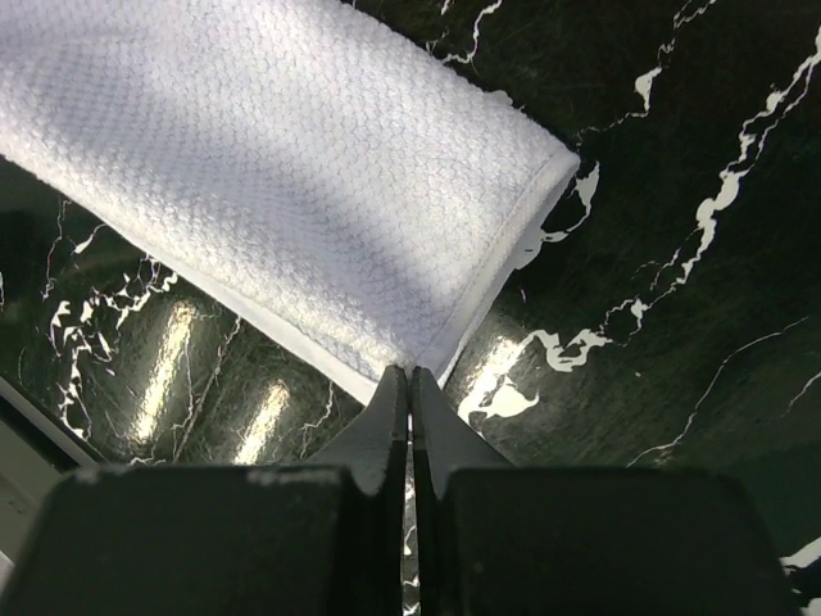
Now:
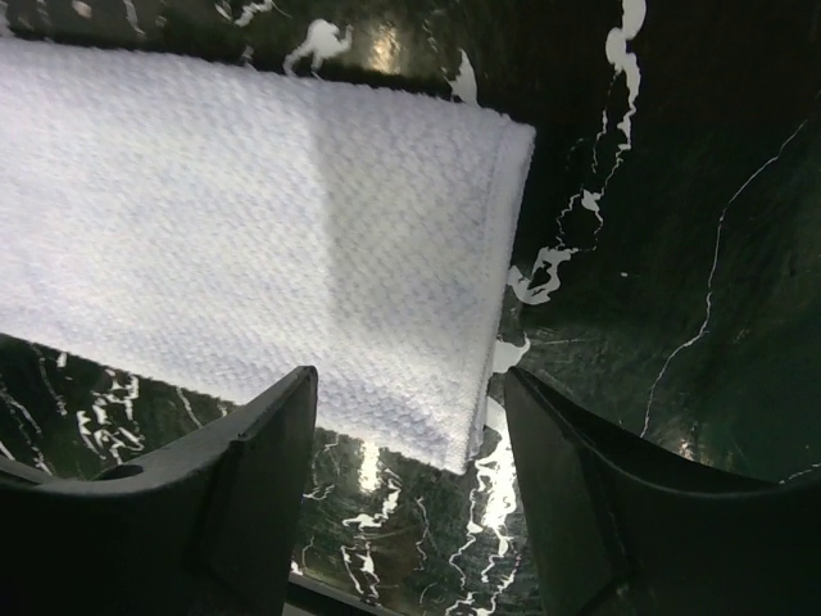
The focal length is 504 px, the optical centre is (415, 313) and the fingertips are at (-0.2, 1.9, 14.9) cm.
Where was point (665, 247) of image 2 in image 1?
[676, 365]
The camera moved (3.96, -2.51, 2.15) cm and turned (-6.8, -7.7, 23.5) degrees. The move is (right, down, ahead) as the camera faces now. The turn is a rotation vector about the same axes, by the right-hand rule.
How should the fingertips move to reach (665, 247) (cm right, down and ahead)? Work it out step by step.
In image 1: (676, 365)
Lens distortion: small
Without the rotation = (676, 365) rotated by (6.8, 7.7, -23.5) degrees = (756, 175)
Shift in x = 756 - 665 = 91 px
Pixels from centre = 756 - 415 = 341 px
Depth = (focal length × move right - pixels from centre × move ahead) / shift = (504 × 3.96 - 341 × 2.15) / 91 = (1995.84 - 733.15) / 91 = 1262.69 / 91 = 13.9 cm
Right of the camera = (x - centre x) × depth / focal length = (665 - 415) × 13.9 / 504 = 6.9 cm
Down from the camera = (y - centre y) × depth / focal length = (247 - 313) × 13.9 / 504 = -1.8 cm
Offset = (right, down, depth) - fingertips = (6.9, -1.8, 13.9) - (-0.2, 1.9, 14.9) = (7.1, -3.7, -1.0) cm
If I closed now, would that point be between the fingertips? no
